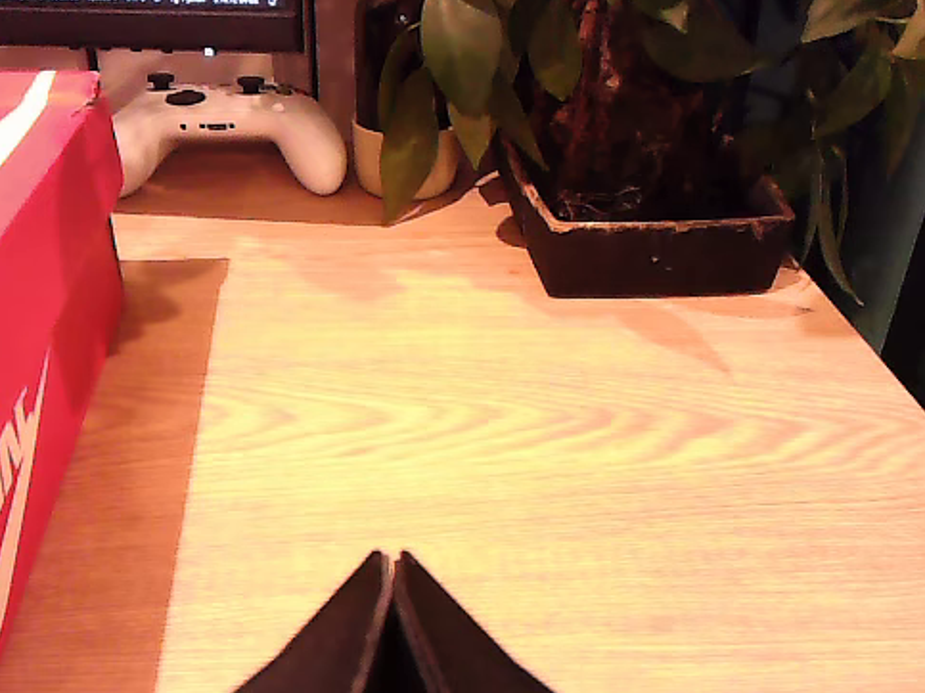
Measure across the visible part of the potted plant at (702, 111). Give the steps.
True size ≈ 25.7 cm
Edge pixels: (380, 111), (914, 111)
Apparent size = 914 − 380 = 534 px
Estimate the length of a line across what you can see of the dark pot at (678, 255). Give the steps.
True size ≈ 13.4 cm
Edge pixels: (517, 218), (784, 253)
Apparent size = √((784 − 517)² + (253 − 218)²) = 269 px
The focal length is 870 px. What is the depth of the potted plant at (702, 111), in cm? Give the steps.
Distance = focal length × true size / apparent size = 870 × 25.7 / 534 = 41.9 cm
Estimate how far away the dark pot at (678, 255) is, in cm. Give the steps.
Distance = focal length × true size / apparent size = 870 × 13.4 / 269 = 43.3 cm
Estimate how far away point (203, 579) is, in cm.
29.4
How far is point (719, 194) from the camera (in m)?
0.484
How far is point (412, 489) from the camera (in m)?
0.330
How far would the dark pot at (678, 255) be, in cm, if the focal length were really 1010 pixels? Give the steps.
Distance = focal length × true size / apparent size = 1010 × 13.4 / 269 = 50.3 cm
